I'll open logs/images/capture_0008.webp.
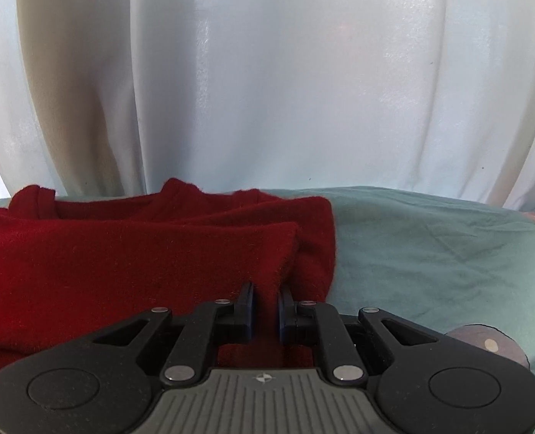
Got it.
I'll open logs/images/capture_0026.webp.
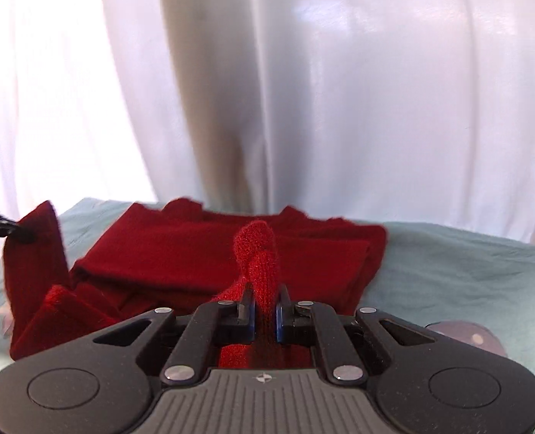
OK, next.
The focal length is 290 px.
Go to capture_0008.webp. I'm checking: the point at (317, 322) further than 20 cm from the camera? No.
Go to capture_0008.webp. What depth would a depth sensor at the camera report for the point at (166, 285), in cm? The depth is 13.6 cm.
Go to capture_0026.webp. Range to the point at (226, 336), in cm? It's about 8.4 cm away.
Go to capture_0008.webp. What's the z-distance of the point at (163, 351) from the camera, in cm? The depth is 7.2 cm.
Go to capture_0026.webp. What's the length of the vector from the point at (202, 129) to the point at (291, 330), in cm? The distance is about 42.3 cm.
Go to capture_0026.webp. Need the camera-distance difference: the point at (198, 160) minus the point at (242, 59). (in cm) by 11.1 cm
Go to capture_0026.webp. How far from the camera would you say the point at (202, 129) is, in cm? I'd estimate 44.8 cm.
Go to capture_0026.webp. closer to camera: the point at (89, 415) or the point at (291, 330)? The closer one is the point at (89, 415).
